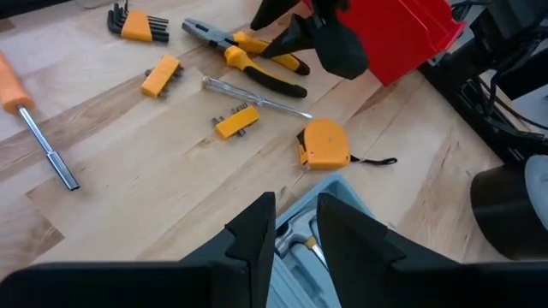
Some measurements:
The hammer at [295, 229] reaches the orange handle at [14, 95] after moving, by the camera's directions, 8.8 in left, 4.6 in up and 1.8 in back.
Which way the pliers at [236, 44] moves to reach the orange handle at [14, 95], left or right in the image: left.
toward the orange handle at [14, 95], the camera-relative depth direction for the pliers at [236, 44]: closer
